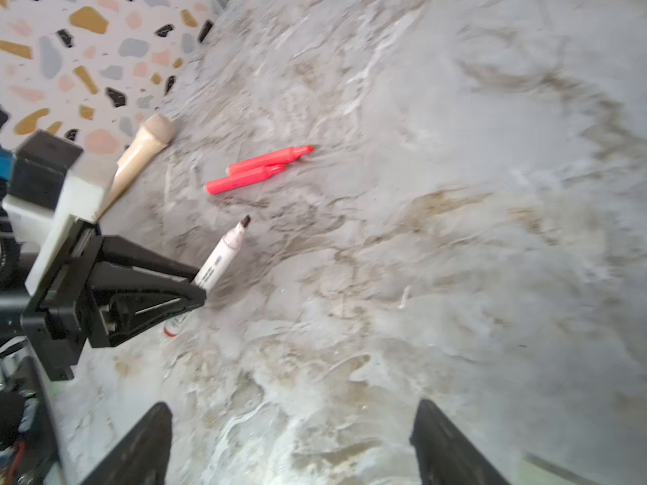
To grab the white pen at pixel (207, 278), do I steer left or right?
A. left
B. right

A.

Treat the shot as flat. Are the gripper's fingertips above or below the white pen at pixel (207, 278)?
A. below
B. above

A.

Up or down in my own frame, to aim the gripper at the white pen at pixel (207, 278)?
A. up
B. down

B.

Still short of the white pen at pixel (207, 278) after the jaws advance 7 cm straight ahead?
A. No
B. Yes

B.

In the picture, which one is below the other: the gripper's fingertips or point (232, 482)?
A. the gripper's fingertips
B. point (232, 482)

B.

